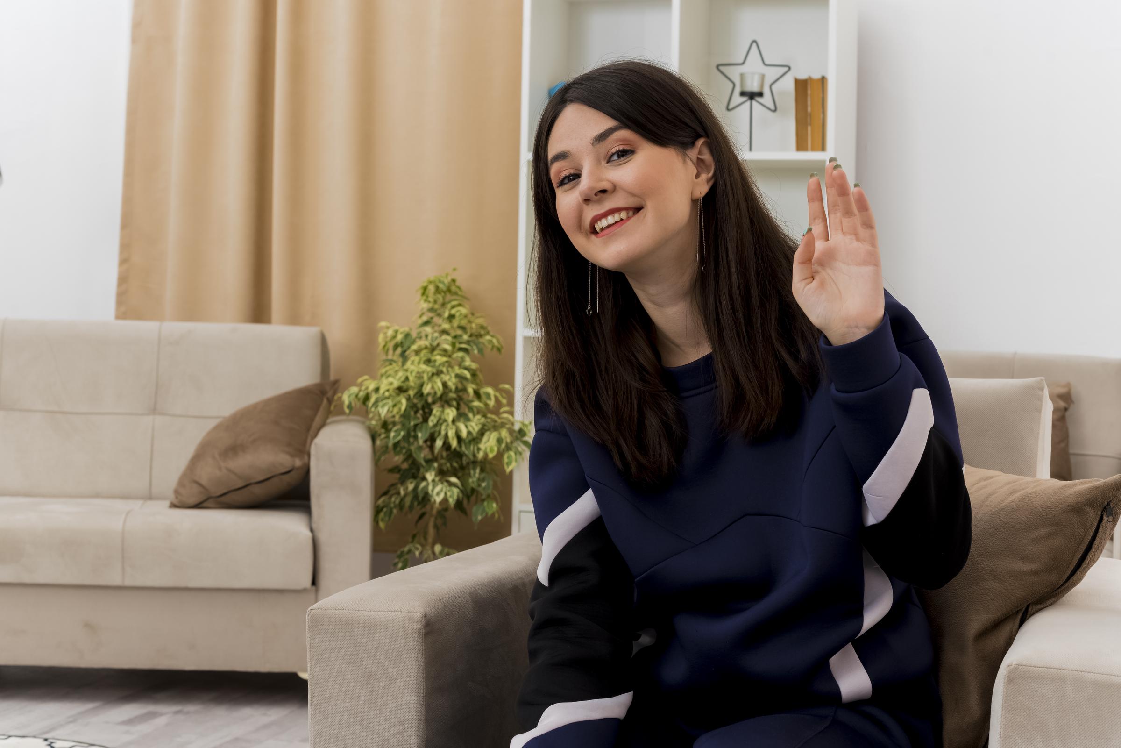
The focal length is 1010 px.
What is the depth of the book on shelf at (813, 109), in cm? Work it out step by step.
Endpoints: (810, 77), (810, 151)
True size ≈ 22.3 cm
Apparent size = 151 - 77 = 74 px
Depth = focal length * true size / apparent size = 1010 * 22.3 / 74 = 304.4 cm
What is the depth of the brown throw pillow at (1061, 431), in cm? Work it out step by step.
Endpoints: (1060, 382), (1062, 480)
True size ≈ 25.5 cm
Apparent size = sqrt((1062 - 1060)^2 + (480 - 382)^2) = 98 px
Depth = focal length * true size / apparent size = 1010 * 25.5 / 98 = 262.8 cm
